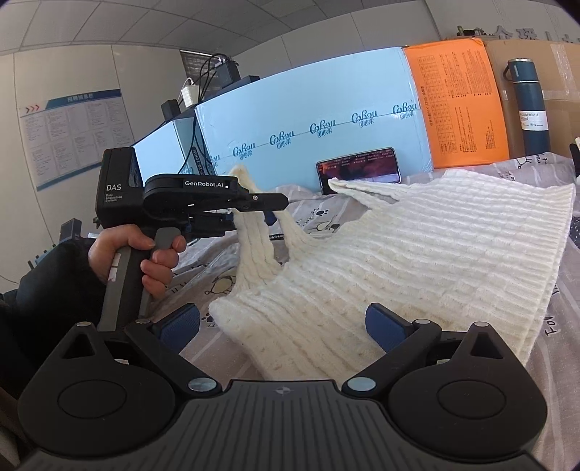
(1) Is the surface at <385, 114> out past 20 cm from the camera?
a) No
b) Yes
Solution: b
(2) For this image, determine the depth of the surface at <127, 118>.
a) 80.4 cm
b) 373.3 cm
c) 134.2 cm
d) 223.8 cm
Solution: d
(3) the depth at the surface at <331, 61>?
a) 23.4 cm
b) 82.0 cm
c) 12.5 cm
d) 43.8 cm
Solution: d
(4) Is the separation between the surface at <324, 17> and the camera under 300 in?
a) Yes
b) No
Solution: a
